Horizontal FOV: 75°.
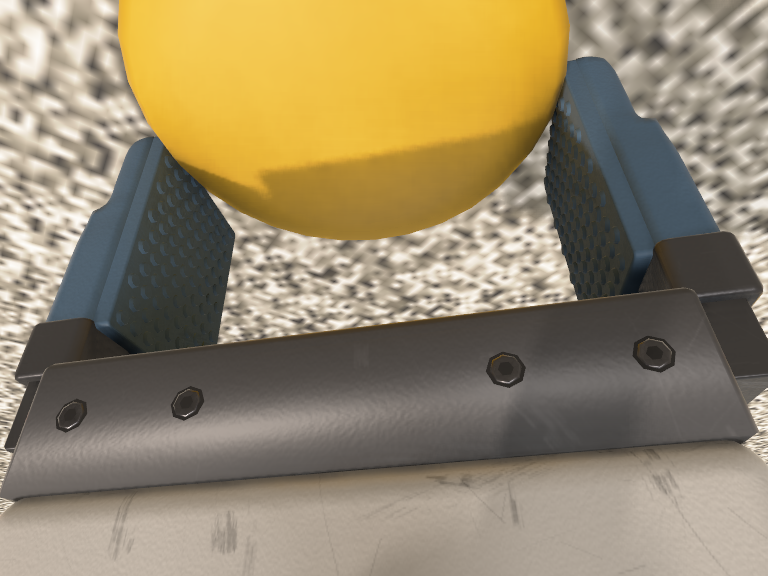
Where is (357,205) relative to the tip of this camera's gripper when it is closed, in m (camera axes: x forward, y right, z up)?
(-0.006, -0.003, -0.012)

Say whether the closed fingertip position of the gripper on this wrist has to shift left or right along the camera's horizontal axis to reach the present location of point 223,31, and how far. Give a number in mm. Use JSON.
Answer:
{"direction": "left", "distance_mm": 24}

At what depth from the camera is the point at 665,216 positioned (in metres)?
0.079

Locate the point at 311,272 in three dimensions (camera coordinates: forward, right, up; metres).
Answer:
(0.246, -0.036, 0.008)

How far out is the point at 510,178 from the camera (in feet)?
0.645

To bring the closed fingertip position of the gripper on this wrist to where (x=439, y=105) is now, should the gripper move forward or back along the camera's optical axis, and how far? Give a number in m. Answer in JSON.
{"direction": "back", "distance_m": 0.029}

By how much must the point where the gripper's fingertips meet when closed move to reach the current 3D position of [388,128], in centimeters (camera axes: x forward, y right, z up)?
(-2.5, 0.4, 0.0)

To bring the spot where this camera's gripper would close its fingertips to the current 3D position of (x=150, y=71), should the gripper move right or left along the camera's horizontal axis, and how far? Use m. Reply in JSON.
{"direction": "left", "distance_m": 0.041}

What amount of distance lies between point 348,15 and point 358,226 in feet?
0.179

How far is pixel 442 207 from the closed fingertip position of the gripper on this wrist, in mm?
22

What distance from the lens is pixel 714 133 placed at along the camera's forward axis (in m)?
0.181

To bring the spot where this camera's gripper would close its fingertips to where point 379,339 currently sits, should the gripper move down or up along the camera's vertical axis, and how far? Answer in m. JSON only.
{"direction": "down", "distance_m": 0.039}

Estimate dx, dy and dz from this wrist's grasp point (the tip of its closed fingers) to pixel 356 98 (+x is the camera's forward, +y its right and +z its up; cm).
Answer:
(-3.1, -0.2, 0.4)

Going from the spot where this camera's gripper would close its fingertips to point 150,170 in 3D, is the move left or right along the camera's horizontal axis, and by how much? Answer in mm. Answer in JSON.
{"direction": "left", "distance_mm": 48}

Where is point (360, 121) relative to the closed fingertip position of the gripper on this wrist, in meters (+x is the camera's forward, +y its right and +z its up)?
(-0.027, -0.001, 0.001)

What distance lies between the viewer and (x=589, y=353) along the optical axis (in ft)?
0.205

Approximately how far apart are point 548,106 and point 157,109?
0.080 metres

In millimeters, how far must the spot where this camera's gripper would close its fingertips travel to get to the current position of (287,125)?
31

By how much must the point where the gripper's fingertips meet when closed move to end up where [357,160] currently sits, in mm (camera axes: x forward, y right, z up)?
(-18, -2, -4)

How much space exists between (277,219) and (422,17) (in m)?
0.062
